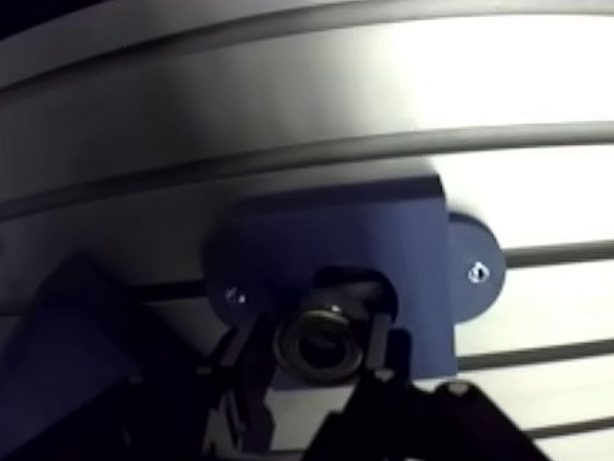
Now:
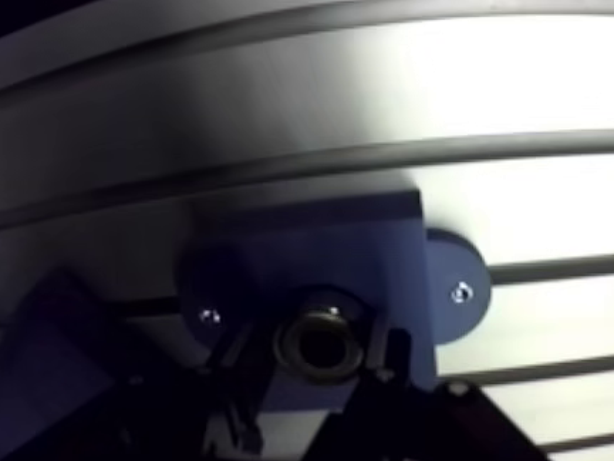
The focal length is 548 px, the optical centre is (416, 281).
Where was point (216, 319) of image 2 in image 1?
[241, 299]
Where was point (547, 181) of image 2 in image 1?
[550, 170]
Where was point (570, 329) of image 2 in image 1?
[571, 312]
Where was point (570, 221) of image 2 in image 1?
[571, 208]
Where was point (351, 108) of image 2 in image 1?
[368, 100]
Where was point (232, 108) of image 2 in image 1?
[255, 99]
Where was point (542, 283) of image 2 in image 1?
[544, 267]
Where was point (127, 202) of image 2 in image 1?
[149, 188]
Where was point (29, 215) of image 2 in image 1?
[50, 201]
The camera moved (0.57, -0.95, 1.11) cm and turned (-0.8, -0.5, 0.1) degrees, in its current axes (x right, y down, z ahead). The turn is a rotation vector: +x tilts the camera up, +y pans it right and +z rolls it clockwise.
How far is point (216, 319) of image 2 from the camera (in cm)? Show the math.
In image 1: (241, 299)
Lens distortion: too large to triangulate
Estimated depth ≈ 19.0 cm
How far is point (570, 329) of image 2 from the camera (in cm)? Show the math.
In image 1: (571, 312)
Lens distortion: small
Without the rotation = (571, 312) rotated by (0.8, 0.5, -0.1) degrees = (576, 304)
Shift in y = 304 − 329 = -25 px
Pixels from centre = 304 − 281 = 23 px
Depth = (focal length × move down − pixels from centre × move ahead) / shift = (548 × (-0.95) − 23 × 1.11) / (-25) = (-520.6 − 25.53) / (-25) = -546.13 / (-25) = 21.8 cm
